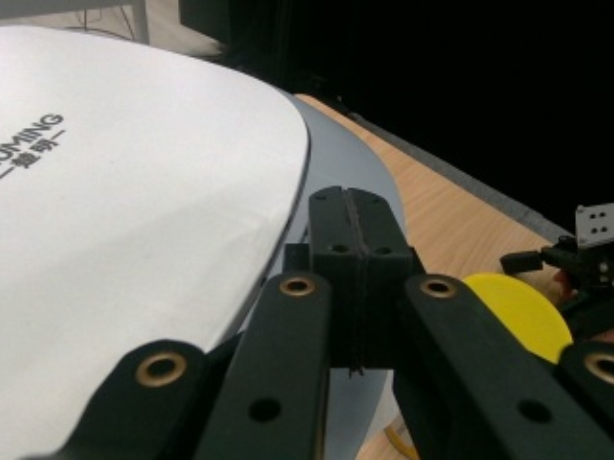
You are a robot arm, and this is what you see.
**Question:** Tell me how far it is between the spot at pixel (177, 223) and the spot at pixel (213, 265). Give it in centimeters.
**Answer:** Roughly 2 cm in a straight line.

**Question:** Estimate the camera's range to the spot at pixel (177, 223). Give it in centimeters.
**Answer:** Approximately 11 cm.

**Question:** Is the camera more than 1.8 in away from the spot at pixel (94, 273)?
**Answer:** yes

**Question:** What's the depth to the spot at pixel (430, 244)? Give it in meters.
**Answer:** Looks like 0.49 m.

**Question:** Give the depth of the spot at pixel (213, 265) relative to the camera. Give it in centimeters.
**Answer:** 11 cm from the camera.

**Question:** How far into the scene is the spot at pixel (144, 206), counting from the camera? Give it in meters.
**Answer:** Maybe 0.12 m.

